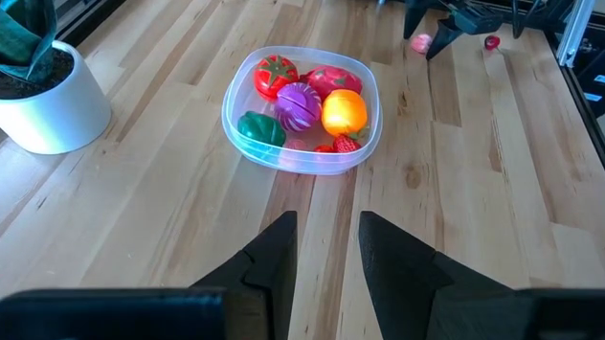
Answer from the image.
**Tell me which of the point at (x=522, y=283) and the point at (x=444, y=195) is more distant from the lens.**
the point at (x=444, y=195)

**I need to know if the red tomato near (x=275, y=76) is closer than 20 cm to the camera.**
no

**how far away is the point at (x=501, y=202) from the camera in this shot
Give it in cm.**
33.5 cm

